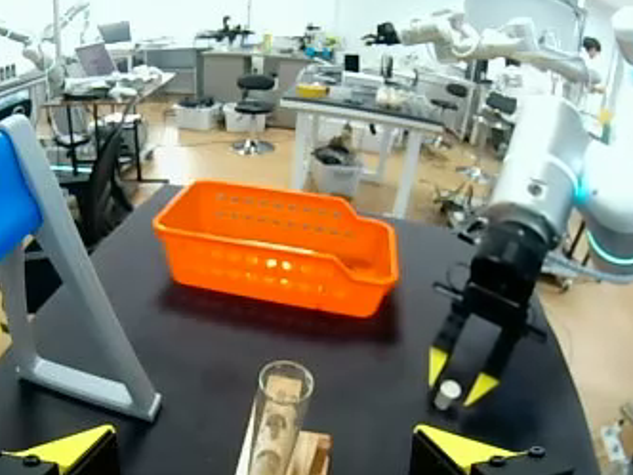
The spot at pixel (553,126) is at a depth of 41 centimeters.
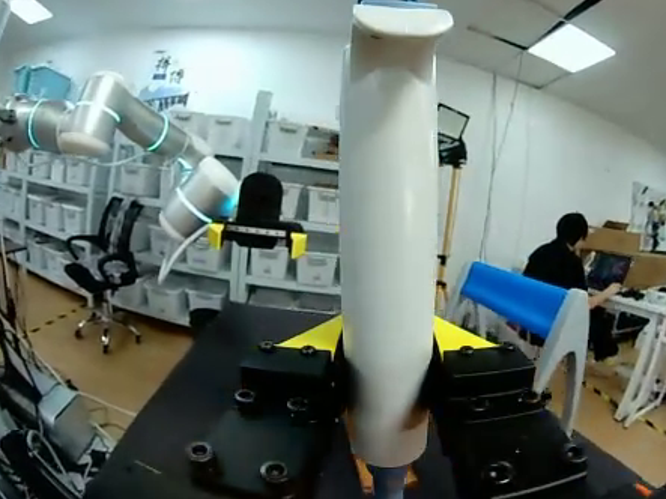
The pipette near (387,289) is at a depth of 7 centimeters.
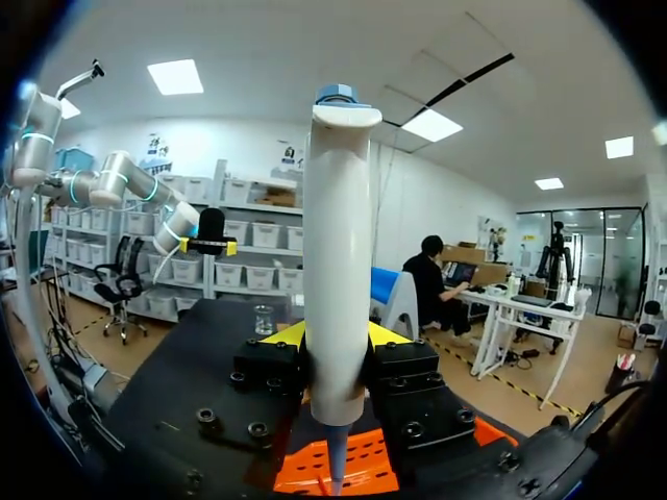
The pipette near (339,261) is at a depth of 7 centimeters.
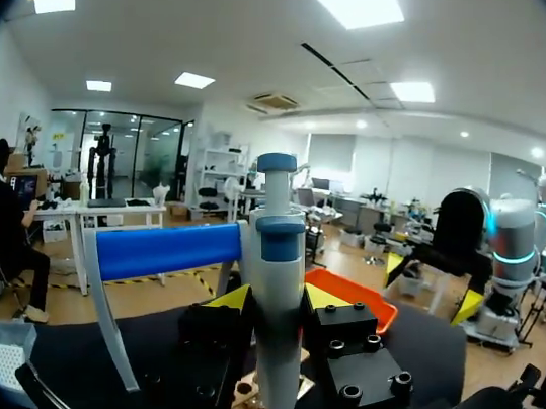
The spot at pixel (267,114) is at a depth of 517 centimeters.
